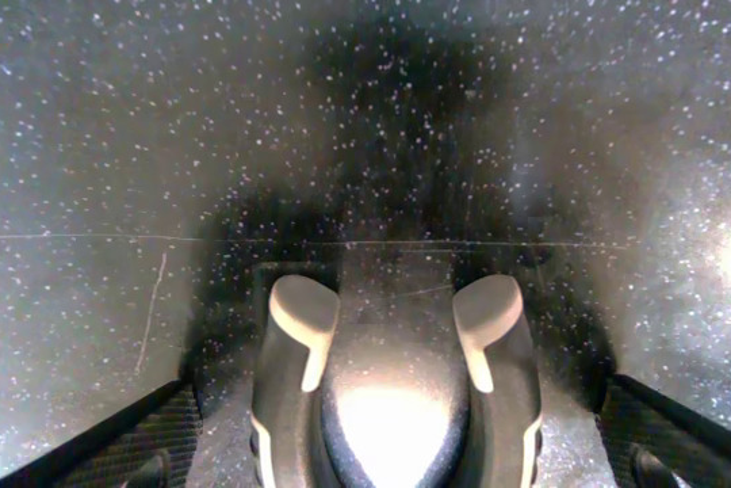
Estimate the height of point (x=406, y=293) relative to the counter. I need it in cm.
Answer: 0.0
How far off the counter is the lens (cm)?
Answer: 8.0
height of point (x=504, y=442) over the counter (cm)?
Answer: 1.6
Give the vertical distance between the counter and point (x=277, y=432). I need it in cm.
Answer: 1.5
